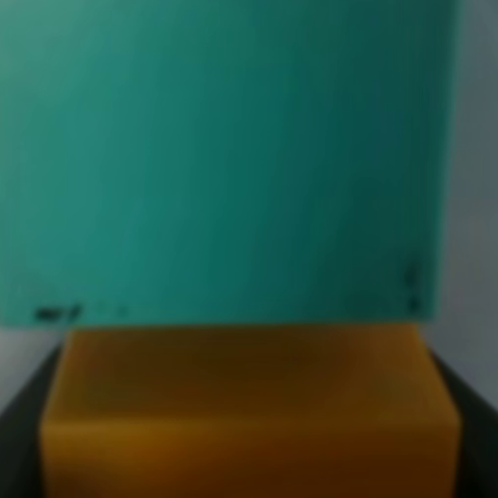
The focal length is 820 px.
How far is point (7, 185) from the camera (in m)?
0.080
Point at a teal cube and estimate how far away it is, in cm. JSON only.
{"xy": [204, 97], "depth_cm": 7.8}
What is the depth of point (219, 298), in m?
0.085
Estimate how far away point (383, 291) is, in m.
0.088
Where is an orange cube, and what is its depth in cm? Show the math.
Pixel: (249, 411)
Edge pixels: (44, 410), (455, 410)
Apparent size = 455 - 44 = 411 px
Actual size ~ 4.8 cm
Depth = focal length * actual size / apparent size = 820 * 4.8 / 411 = 9.6 cm
